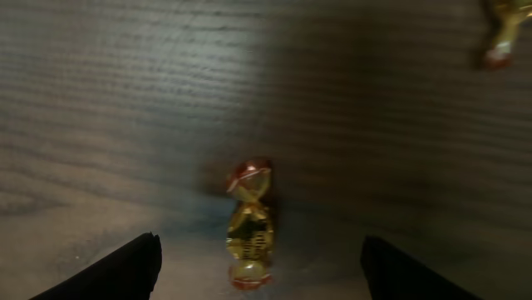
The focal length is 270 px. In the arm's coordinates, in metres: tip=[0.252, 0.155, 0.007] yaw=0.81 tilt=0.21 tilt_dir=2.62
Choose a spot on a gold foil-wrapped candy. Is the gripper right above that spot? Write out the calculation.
Gold foil-wrapped candy: at (250, 227)
Going straight down, the gripper lands at: (267, 215)
Offset right in the picture ≈ -0.007 m
Offset up in the picture ≈ -0.005 m
Picture right, in the arm's axes = (cos(yaw), sin(yaw)) = (cos(0.81), sin(0.81)) = (0.689, 0.724)
Picture up, in the arm's axes = (-sin(yaw), cos(yaw)) = (-0.724, 0.689)
Move = offset right · picture right + offset up · picture up = -0.007 · (0.689, 0.724) + (-0.005) · (-0.724, 0.689) = (-0.001, -0.009) m
New position = tip + move = (0.252, 0.155) + (-0.001, -0.009) = (0.251, 0.146) m
Length of the move = √((-0.001)² + (-0.009)²) = 0.009 m
Lined up (within 0.02 m)? 0.009 < 0.02, so yes
